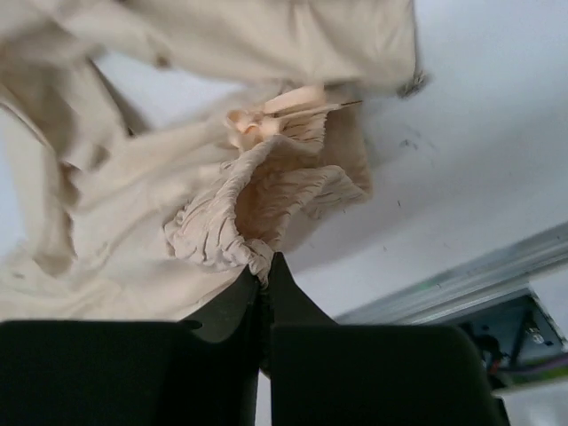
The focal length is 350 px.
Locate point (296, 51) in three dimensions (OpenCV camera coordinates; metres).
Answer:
(0.010, -0.131, 0.272)

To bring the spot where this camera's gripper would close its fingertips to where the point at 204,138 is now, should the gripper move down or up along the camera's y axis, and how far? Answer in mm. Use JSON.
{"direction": "up", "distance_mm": 88}

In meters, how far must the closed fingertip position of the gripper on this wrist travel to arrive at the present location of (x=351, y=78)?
0.180

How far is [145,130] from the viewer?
14.15 inches

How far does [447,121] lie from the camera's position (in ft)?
0.898

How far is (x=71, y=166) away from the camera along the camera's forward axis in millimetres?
359

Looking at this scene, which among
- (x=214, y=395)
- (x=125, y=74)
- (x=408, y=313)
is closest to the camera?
(x=214, y=395)

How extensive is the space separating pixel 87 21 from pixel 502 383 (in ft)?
1.763

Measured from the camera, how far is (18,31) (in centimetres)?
29.8

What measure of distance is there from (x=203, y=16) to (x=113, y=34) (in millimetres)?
78

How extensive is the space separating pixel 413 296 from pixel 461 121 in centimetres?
18.3

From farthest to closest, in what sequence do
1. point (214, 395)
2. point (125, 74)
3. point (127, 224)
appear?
1. point (125, 74)
2. point (127, 224)
3. point (214, 395)

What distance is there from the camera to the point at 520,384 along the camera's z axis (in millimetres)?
369

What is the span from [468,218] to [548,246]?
7.1cm

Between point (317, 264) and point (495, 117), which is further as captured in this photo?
point (317, 264)

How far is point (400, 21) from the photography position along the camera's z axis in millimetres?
252

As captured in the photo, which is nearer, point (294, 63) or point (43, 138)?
point (294, 63)

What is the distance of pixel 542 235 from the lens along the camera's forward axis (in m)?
0.294

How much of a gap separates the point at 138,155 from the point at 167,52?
0.096 metres

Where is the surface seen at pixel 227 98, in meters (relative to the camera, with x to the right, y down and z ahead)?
(-0.052, -0.110, 0.317)

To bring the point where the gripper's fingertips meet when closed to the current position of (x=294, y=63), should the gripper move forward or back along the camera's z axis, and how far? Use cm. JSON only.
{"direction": "forward", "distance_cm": 12.5}

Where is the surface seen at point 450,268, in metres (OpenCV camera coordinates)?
(0.160, 0.048, 0.333)

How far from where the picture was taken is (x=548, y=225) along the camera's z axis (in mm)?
288

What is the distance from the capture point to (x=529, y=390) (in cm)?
36.6

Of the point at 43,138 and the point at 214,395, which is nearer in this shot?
the point at 214,395

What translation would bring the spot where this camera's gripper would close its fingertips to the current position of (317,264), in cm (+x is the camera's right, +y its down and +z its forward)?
(4.2, 3.3, 22.6)

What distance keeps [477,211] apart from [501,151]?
55mm
